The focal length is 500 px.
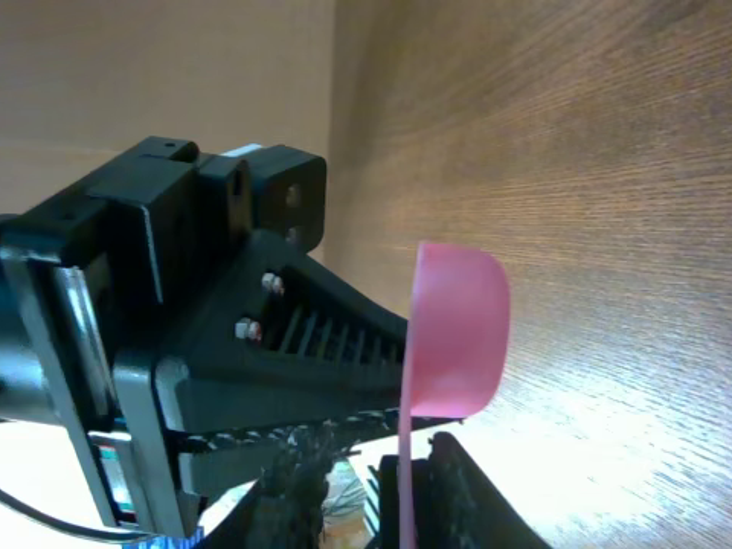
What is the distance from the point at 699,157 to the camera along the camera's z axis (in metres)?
0.182

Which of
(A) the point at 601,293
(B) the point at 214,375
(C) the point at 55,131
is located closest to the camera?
(B) the point at 214,375

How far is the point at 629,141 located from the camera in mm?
214

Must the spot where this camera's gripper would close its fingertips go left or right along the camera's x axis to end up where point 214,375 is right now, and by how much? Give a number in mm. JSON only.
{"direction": "left", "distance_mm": 36}

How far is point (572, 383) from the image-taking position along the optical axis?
0.244 meters

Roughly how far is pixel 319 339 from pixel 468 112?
0.890 feet

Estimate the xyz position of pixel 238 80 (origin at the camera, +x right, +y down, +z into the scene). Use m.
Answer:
(-0.190, -0.291, 0.743)

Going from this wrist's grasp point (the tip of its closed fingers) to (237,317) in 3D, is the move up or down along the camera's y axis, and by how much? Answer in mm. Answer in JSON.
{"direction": "up", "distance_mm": 24}

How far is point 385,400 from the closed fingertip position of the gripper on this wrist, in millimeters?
30

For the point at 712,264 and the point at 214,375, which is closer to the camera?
the point at 214,375

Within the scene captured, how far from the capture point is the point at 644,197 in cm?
20.5

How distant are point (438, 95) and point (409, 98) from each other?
68mm

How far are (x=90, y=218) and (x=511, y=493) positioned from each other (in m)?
0.278

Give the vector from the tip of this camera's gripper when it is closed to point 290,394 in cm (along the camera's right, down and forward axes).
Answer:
(-2.0, -0.6, 2.3)

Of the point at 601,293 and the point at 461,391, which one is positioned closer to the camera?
the point at 461,391

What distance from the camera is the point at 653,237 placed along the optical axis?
7.89 inches

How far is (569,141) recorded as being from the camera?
0.252 m

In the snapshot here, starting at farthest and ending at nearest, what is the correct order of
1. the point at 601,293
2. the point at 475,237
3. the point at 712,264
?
1. the point at 475,237
2. the point at 601,293
3. the point at 712,264

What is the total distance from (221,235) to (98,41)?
2.354ft

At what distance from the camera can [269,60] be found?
751 mm

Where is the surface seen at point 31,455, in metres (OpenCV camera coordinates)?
(-0.469, 0.254, 0.700)

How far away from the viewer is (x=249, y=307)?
12.9 centimetres

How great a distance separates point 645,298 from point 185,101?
0.698m

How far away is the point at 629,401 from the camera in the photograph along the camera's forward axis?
0.690ft

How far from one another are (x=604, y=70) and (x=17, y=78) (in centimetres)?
75.0

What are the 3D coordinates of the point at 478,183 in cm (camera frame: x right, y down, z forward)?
(7.8, -6.3, 34.2)

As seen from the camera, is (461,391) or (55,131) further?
(55,131)
